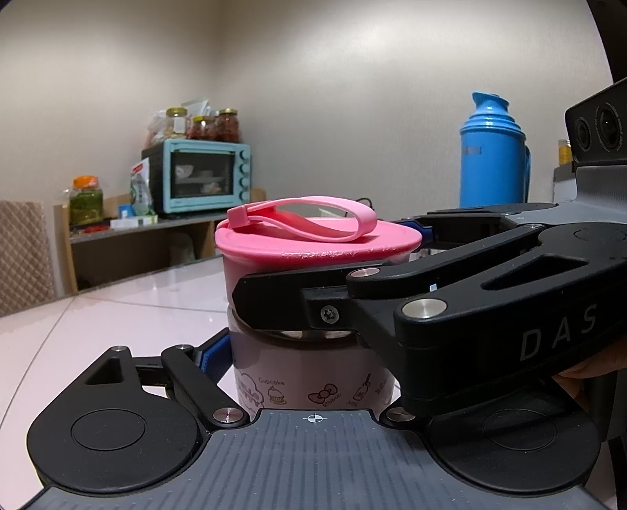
the blue thermos at pixel (492,153) camera range (centimetres): 37.1
which farther point (207,228) or point (419,141): point (207,228)
distance from camera to point (379,483) (centimetres): 4.1
